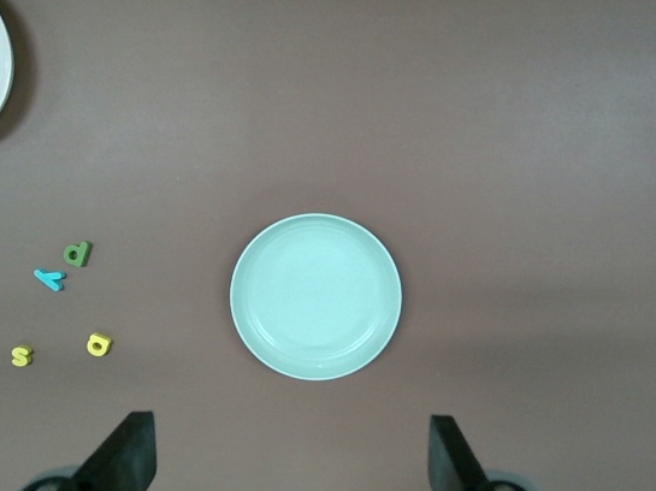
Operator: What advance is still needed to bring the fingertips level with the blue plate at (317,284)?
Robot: Approximately 394 millimeters.
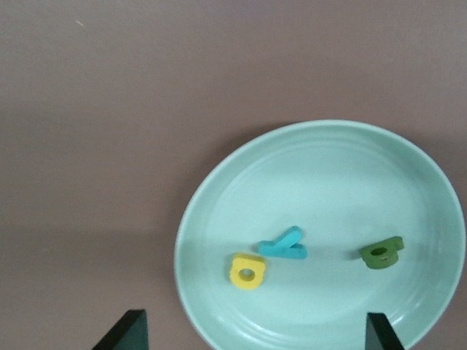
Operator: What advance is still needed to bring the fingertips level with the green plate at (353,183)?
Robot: Approximately 98 millimeters.
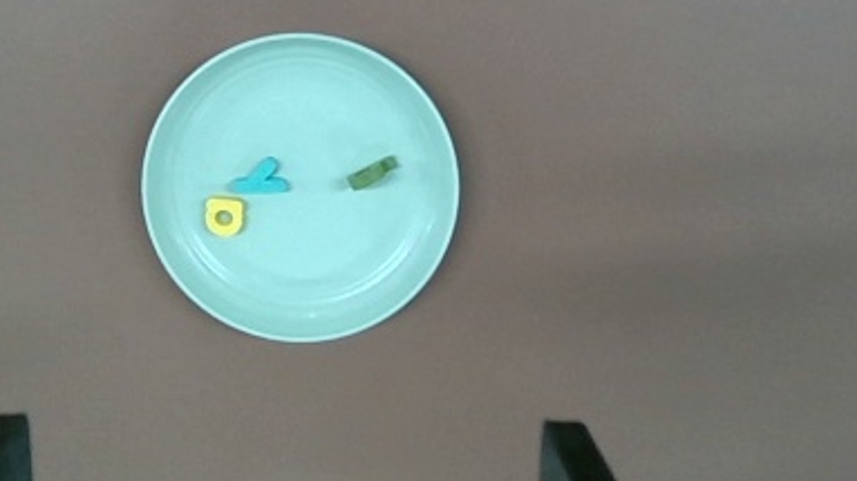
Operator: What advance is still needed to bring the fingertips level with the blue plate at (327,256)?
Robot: Approximately 401 millimeters.
